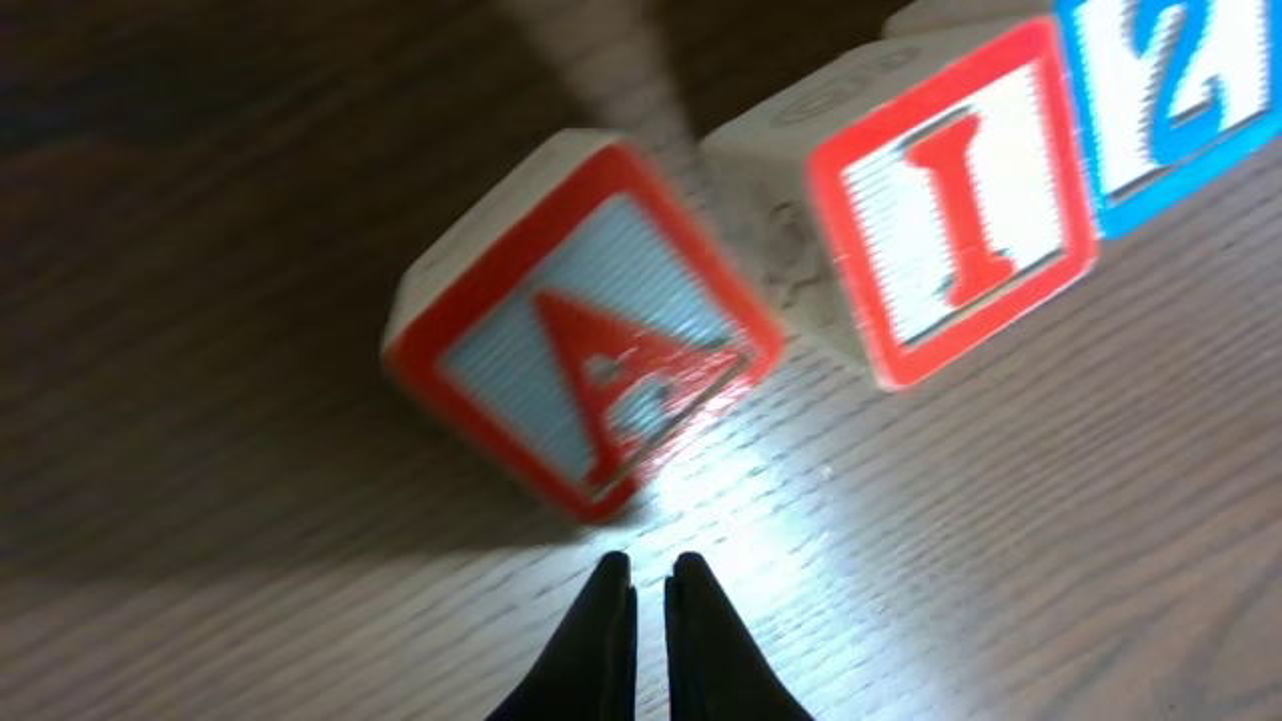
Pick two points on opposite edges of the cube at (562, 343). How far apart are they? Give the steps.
Real span ≈ 2.9 cm
Endpoints: (465, 433), (696, 220)
Span in pixels = sqrt((696 - 465)^2 + (433 - 220)^2) = 314 px
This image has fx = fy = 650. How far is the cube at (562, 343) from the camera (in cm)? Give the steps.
Depth = focal length * real span / span in pixels = 650 * 2.9 / 314 = 6.0 cm
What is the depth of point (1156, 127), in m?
0.071
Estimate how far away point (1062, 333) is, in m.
0.118
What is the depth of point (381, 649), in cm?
10.0
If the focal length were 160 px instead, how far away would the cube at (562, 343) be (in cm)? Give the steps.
Depth = focal length * real span / span in pixels = 160 * 2.9 / 314 = 1.5 cm
